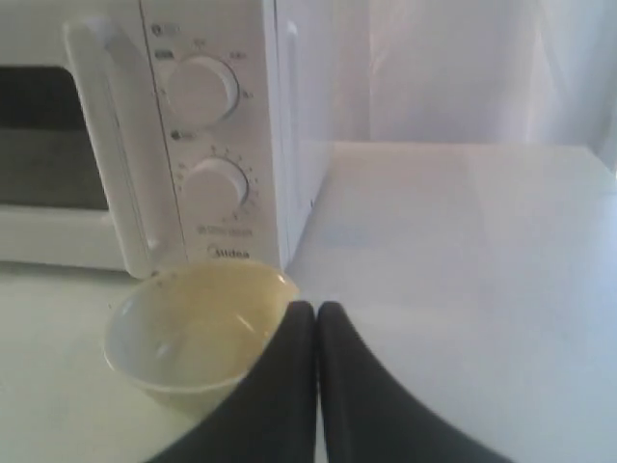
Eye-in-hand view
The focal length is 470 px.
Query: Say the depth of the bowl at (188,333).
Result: Approx. 14.5in
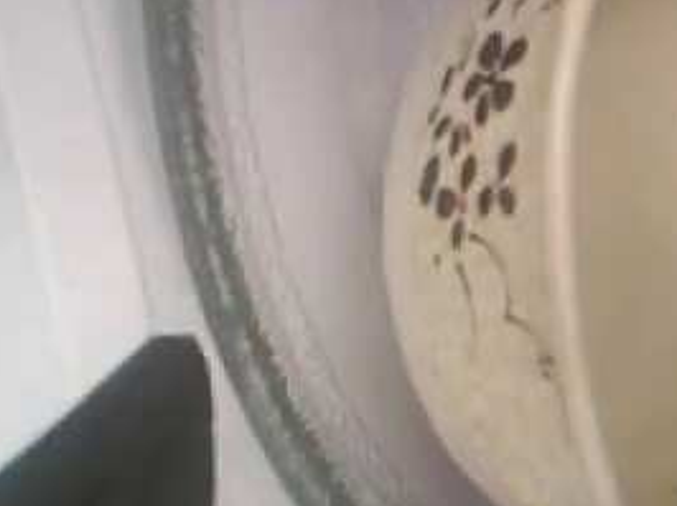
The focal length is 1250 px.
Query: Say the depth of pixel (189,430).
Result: Approx. 4.3in
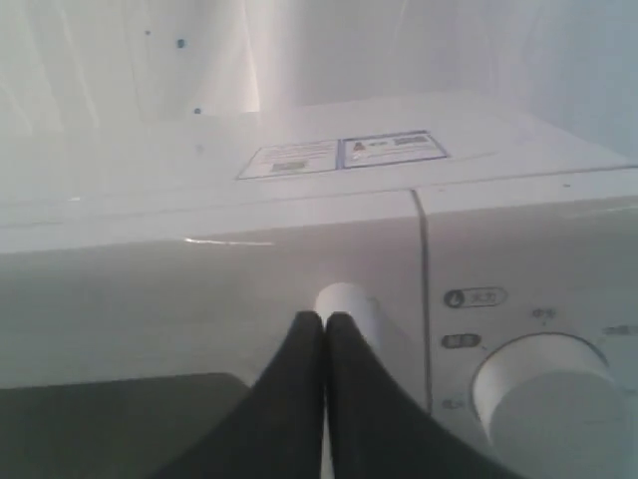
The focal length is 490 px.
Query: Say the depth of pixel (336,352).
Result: Approx. 3.8in
